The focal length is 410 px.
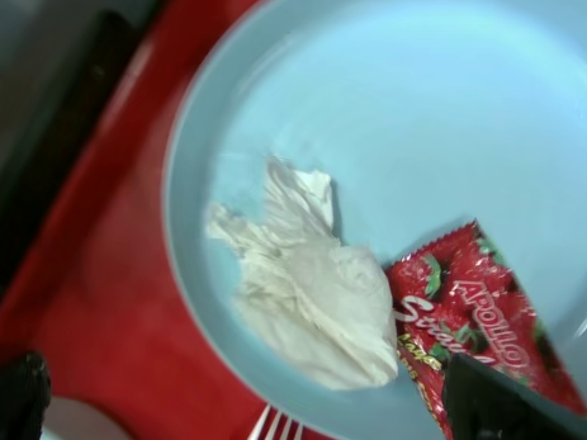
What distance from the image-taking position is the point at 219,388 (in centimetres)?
17.9

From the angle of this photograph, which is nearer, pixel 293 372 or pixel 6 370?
pixel 6 370

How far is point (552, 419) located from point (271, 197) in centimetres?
11.8

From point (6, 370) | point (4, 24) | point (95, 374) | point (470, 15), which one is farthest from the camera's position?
point (95, 374)

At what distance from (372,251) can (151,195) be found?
10.0 cm

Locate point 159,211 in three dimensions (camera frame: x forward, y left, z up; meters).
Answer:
(0.183, 0.062, 0.004)

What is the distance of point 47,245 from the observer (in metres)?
0.174

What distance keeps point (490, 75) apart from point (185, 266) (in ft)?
0.465

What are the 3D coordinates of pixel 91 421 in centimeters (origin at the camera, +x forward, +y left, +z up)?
(16.9, 8.8, -8.8)

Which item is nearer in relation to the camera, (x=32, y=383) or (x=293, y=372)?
(x=32, y=383)

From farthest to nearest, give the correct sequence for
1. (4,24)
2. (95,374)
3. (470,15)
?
(95,374)
(470,15)
(4,24)

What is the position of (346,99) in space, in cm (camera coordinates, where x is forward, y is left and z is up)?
(17.3, -2.1, 5.0)

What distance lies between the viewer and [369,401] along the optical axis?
0.540 feet

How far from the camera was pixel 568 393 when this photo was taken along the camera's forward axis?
0.152m

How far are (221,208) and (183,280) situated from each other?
0.034 m

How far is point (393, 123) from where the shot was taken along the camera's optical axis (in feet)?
0.565

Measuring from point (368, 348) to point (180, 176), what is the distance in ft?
0.318

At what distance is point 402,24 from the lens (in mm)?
167

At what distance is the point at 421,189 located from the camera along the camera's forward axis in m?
0.171

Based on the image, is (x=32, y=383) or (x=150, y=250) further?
(x=150, y=250)

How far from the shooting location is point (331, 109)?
0.174 meters

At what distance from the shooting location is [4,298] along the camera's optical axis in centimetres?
17.4

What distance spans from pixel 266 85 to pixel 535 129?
4.17 inches
